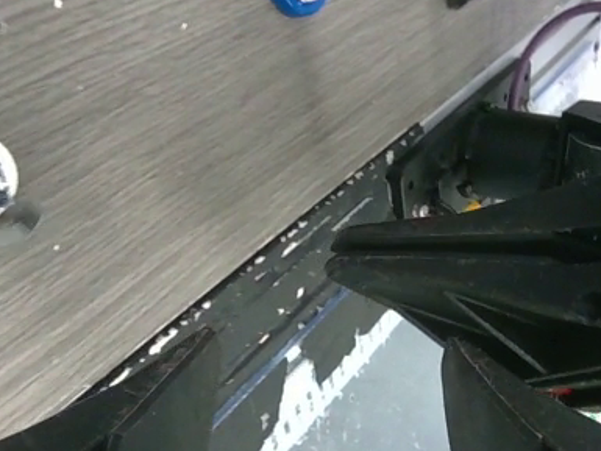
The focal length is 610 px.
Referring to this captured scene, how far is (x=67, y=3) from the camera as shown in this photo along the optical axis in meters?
0.200

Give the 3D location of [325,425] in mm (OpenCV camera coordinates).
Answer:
(16, 126, 377)

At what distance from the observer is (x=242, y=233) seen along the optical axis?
28.4 centimetres

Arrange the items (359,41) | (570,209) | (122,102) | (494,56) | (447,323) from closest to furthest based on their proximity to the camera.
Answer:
(570,209), (447,323), (122,102), (359,41), (494,56)

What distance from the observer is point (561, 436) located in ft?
0.261

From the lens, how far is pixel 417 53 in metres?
0.369

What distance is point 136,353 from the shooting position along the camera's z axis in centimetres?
25.1

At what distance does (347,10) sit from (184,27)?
0.104 metres

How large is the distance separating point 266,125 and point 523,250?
0.454 feet

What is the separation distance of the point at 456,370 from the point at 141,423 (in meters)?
0.066

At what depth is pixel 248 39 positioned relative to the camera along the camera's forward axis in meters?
0.262

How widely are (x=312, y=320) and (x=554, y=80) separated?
0.374m

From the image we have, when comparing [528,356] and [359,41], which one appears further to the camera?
[359,41]

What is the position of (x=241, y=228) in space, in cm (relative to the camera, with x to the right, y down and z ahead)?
(-2.7, 0.2, 28.3)

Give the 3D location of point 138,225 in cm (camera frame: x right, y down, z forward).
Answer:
(-6.2, 0.0, 23.8)

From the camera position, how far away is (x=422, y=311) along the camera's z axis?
0.200 meters

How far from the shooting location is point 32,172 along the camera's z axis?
20.1 cm

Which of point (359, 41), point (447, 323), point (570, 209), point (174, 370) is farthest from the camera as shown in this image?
point (359, 41)

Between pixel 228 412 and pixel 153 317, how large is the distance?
7.6 centimetres

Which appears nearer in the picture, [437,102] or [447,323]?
[447,323]

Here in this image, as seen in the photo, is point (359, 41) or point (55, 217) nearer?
point (55, 217)

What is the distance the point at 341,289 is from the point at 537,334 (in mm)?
177

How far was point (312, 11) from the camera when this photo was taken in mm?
277
